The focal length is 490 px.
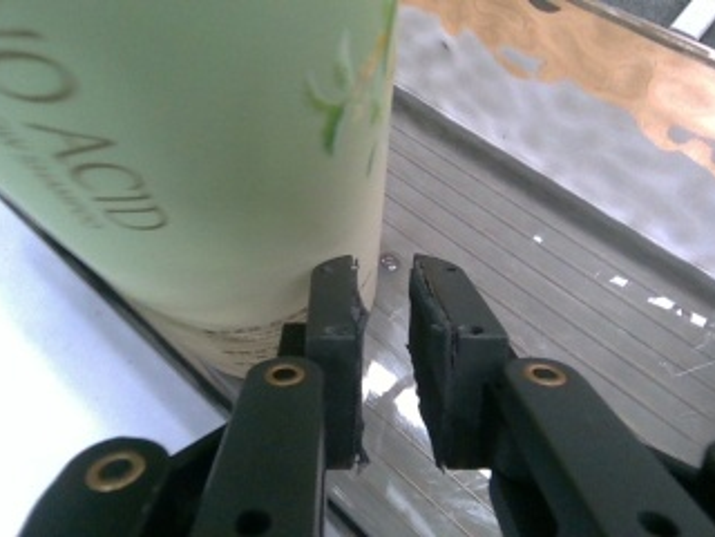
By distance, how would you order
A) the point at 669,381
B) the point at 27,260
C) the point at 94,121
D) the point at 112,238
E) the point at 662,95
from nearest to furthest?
the point at 94,121
the point at 112,238
the point at 662,95
the point at 669,381
the point at 27,260

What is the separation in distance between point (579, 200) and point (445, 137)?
62 mm

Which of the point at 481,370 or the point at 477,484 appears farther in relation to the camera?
the point at 477,484

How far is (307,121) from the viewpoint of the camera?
0.213 ft

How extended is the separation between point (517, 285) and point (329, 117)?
0.454 feet

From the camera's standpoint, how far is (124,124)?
0.169ft

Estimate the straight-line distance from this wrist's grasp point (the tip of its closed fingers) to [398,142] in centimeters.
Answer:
12.1

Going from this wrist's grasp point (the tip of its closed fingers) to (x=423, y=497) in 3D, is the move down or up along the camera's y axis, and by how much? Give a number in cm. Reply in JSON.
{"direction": "down", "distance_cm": 6.7}

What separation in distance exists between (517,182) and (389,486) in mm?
130

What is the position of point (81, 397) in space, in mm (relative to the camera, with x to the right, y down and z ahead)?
(-100, 47, 172)

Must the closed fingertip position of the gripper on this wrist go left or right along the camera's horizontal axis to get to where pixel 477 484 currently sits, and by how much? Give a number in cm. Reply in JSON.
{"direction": "right", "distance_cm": 3.3}

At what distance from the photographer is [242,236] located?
7.8 cm

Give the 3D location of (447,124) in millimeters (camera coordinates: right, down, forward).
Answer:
(40, -64, 218)

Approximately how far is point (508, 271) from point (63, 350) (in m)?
0.17

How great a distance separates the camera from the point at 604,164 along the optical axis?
18.3 centimetres

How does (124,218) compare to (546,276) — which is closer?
(124,218)

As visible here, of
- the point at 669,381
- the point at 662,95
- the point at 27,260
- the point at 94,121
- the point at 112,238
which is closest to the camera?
the point at 94,121

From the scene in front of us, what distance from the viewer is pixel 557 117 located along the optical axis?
0.18 meters

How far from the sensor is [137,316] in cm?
18.3

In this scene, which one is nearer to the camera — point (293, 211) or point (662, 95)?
point (293, 211)

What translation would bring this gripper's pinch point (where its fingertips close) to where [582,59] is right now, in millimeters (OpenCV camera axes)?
(67, -74, 45)

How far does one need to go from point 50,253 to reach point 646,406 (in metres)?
0.23

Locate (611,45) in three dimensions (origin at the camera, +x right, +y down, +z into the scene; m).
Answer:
(0.076, -0.067, 0.148)

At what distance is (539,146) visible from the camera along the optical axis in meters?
0.20

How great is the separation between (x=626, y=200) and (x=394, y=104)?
0.345ft

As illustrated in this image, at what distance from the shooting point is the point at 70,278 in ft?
0.63

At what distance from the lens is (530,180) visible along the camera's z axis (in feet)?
0.68
